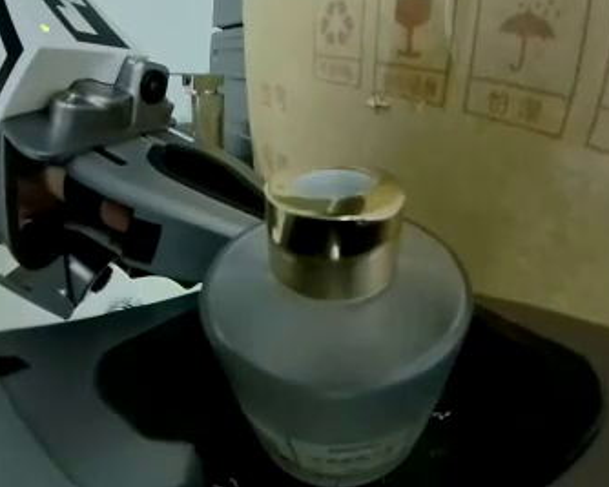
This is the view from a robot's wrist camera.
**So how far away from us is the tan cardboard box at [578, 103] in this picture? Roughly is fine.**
7 centimetres

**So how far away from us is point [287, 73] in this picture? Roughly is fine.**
21 centimetres

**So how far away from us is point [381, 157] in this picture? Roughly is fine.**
17 centimetres

